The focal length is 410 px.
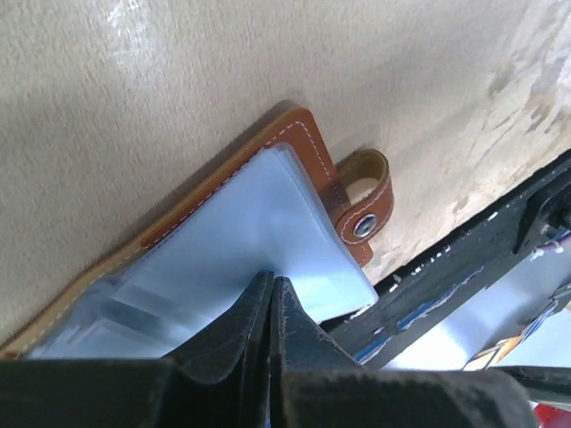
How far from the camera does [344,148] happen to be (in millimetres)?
141

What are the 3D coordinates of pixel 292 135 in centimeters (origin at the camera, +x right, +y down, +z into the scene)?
(0.2, -2.3, 11.7)

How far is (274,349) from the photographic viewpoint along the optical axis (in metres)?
0.082

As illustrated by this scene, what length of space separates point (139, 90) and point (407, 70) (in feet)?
0.290

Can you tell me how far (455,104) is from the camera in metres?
0.164

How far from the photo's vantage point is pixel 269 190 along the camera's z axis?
12.3 cm

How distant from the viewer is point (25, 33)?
0.235ft

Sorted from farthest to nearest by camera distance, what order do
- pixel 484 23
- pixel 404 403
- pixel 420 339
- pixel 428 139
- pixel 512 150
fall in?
pixel 420 339
pixel 512 150
pixel 428 139
pixel 484 23
pixel 404 403

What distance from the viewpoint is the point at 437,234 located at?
242 millimetres

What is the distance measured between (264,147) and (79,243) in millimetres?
55

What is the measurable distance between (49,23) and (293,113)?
61 millimetres

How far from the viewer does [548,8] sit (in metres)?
0.161

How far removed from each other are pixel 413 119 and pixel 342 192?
0.043 metres

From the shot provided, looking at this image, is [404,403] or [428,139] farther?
[428,139]

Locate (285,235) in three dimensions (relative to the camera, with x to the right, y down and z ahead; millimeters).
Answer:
(0, 7, 138)

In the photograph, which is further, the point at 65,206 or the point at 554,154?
the point at 554,154

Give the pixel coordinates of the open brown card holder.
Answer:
(266, 222)

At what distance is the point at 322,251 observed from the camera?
15.1cm
